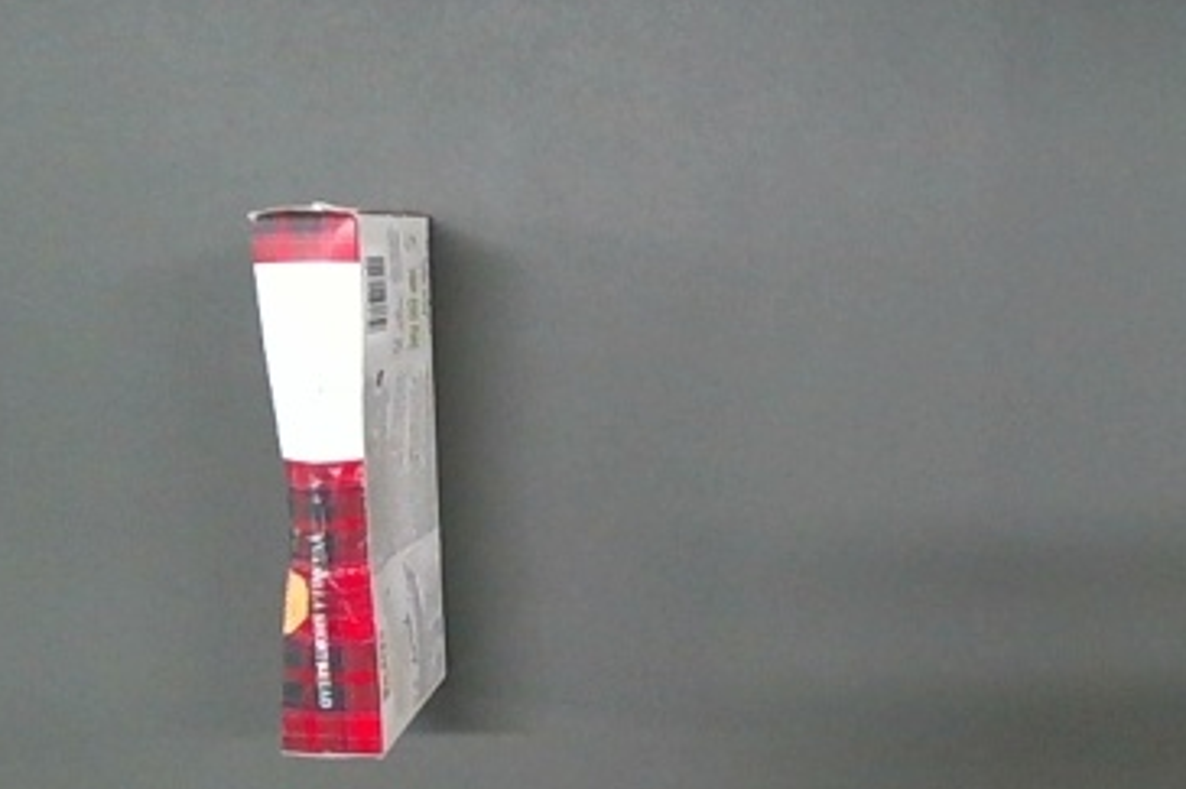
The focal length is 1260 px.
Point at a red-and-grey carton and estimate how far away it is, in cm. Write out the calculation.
Location: (349, 482)
Opposite edges: (339, 210), (361, 755)
Span in the image = √((361 − 339)² + (755 − 210)²) = 545 px
Real span ≈ 20.3 cm
Distance = focal length × real span ÷ span in the image = 1260 × 20.3 ÷ 545 = 46.9 cm
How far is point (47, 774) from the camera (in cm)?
57.2
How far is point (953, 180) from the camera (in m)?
0.525
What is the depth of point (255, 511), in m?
0.548
